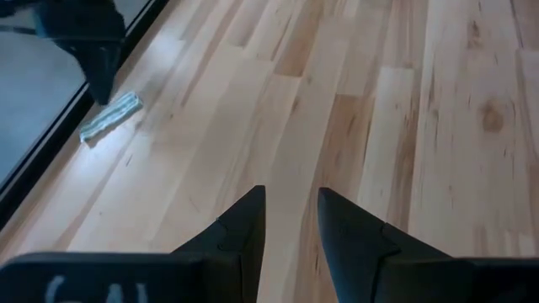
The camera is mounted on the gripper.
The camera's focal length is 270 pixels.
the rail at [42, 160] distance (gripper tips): 36.9 cm
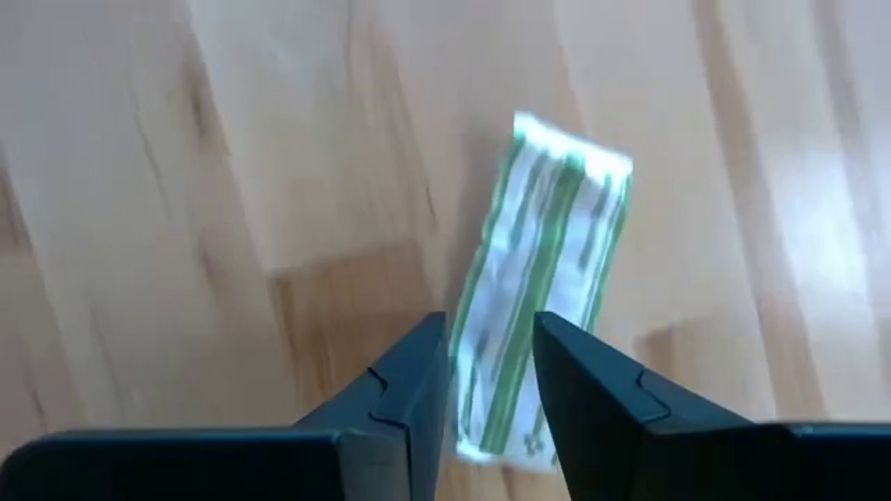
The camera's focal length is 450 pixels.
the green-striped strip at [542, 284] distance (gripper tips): 1.8 cm
